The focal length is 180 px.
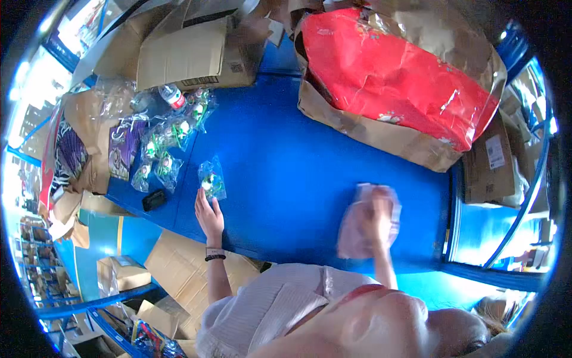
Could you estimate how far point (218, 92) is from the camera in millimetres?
577

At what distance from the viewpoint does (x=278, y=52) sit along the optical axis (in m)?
0.549

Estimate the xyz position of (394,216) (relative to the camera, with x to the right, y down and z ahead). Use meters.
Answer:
(0.317, 0.109, 0.437)

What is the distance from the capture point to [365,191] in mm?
492

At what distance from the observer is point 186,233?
0.600 metres

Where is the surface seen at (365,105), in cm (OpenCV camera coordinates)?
(18.0, -15.7, 34.6)

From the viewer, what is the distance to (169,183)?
1.703 ft

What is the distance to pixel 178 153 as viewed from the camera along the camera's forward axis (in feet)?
1.804

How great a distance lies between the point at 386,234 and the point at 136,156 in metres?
0.900

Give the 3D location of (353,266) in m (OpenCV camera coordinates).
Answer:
(0.197, 0.245, 0.435)

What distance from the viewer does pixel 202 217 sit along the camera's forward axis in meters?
0.470

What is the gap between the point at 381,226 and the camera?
43.2 cm

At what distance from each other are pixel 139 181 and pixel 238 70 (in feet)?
1.826

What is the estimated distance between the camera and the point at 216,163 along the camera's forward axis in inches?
19.93
